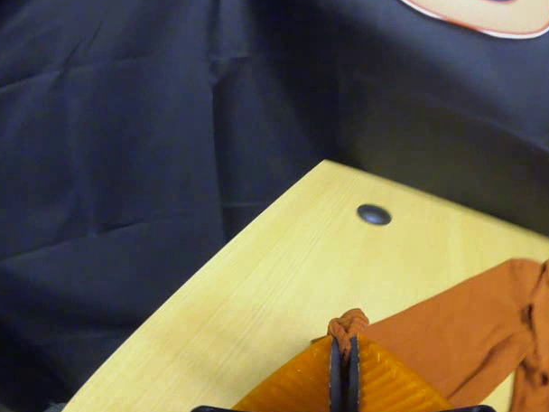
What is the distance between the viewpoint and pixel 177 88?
1.466ft

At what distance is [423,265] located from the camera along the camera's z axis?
318 millimetres

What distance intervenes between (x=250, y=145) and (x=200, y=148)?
0.101 metres

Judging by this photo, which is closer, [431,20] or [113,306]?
[431,20]

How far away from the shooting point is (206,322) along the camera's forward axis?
0.236 metres

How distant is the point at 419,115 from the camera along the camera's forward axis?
39.3cm

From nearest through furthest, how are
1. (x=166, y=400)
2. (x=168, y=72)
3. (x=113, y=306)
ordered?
(x=166, y=400) → (x=168, y=72) → (x=113, y=306)

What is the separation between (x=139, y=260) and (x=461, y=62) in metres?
0.692

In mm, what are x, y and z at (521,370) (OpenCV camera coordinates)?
(231, 190, 161)

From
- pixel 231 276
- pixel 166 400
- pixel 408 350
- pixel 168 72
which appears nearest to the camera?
pixel 166 400

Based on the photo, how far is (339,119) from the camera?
482 millimetres

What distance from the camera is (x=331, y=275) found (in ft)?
0.988

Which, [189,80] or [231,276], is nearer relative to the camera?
[231,276]

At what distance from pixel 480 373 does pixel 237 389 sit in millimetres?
216

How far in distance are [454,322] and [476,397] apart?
0.099m

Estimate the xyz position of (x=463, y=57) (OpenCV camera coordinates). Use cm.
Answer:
(25.0, -25.4, 29.8)

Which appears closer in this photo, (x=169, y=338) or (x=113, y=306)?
(x=169, y=338)

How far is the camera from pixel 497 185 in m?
0.386

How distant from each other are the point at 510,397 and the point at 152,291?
660 millimetres

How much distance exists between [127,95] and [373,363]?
0.517 metres

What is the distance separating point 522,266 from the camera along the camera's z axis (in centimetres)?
30.3

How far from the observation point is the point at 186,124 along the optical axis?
0.483m

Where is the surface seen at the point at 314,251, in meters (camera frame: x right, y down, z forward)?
(0.046, 0.061, 0.334)
